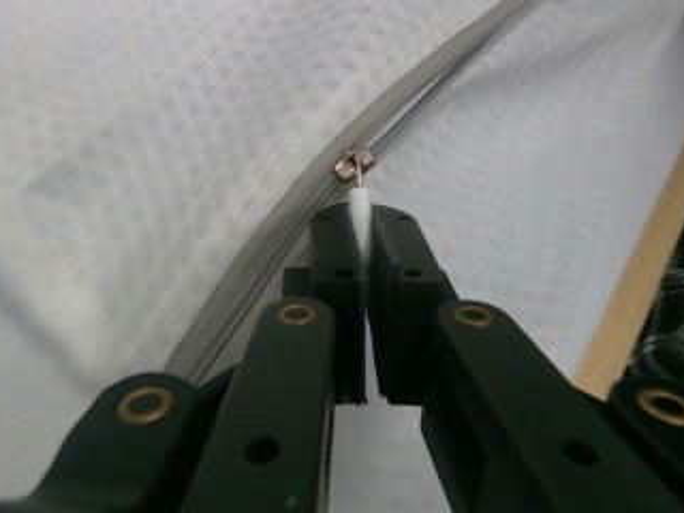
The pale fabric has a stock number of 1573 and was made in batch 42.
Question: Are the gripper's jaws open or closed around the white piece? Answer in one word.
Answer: Closed

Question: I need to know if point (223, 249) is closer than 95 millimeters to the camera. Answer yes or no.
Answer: no

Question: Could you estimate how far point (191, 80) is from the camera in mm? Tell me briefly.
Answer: Maybe 144 millimeters.

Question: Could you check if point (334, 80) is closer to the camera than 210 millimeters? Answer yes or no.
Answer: yes

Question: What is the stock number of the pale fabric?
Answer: The pale fabric's stock number is 1573.

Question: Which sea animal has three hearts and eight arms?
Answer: An octopus

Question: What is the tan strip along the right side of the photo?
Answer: A wooden edge

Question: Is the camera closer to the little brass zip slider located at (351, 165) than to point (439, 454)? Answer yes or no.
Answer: no

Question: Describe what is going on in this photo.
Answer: A black robotic gripper is holding a thin white piece attached to a small metal zip slider. The slider sits on a grey zip that curves across pale, textured fabric. A strip of light wood and a dark area are visible at the right edge.

